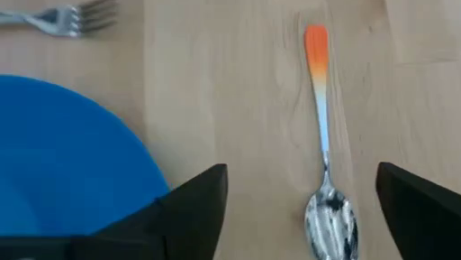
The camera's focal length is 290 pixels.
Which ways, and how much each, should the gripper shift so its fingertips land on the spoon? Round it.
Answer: 3 cm to the right, 7 cm down, 6 cm forward.
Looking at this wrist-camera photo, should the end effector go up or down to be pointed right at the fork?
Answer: Up.
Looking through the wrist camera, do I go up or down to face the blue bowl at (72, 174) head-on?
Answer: Down.
